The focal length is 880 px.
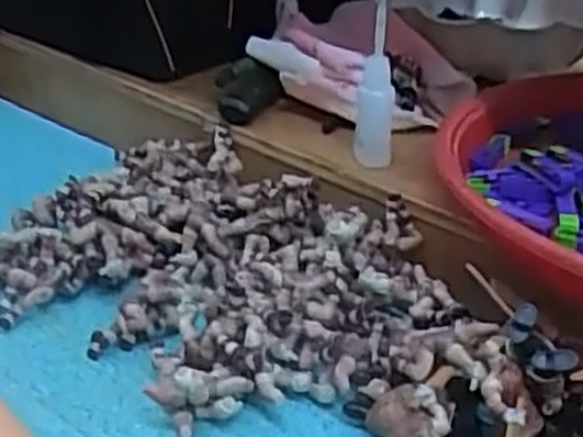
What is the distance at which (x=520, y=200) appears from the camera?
1.664ft

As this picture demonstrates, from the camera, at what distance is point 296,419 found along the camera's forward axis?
0.439 metres

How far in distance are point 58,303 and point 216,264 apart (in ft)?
0.304

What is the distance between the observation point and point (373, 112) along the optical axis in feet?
1.770

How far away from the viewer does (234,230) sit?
1.761 feet

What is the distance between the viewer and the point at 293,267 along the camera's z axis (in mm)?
482

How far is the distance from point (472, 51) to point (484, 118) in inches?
4.41

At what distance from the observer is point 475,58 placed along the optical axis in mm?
683

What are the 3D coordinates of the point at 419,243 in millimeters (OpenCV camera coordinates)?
(79, 15, 522)

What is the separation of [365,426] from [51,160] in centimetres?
34.6

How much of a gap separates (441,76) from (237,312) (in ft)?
0.876

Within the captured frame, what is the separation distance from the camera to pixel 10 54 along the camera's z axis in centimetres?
75.5

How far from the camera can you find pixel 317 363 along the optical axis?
44.7 centimetres

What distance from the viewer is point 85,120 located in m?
0.746

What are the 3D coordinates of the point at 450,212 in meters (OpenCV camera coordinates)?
(0.096, -0.003, 0.515)

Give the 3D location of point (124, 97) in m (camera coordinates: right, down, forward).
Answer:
(-0.120, -0.088, 0.675)
